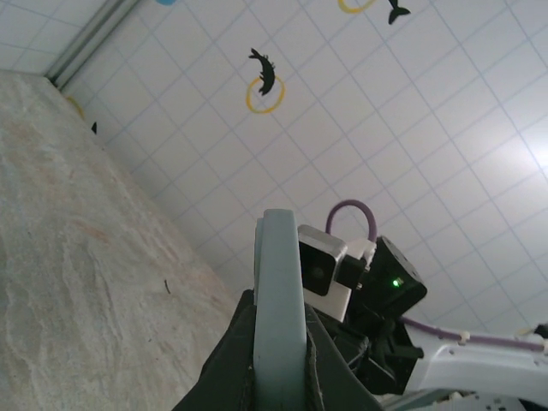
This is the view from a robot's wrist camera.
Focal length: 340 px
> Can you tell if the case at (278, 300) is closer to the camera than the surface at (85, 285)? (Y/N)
Y
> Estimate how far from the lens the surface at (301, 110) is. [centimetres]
roughly 64.7 centimetres
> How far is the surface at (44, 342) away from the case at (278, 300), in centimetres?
roughly 37.2 centimetres
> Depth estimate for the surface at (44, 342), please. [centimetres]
roughly 34.2 centimetres
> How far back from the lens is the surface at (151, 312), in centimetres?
roughly 48.3 centimetres
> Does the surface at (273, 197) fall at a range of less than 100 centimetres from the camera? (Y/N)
Y
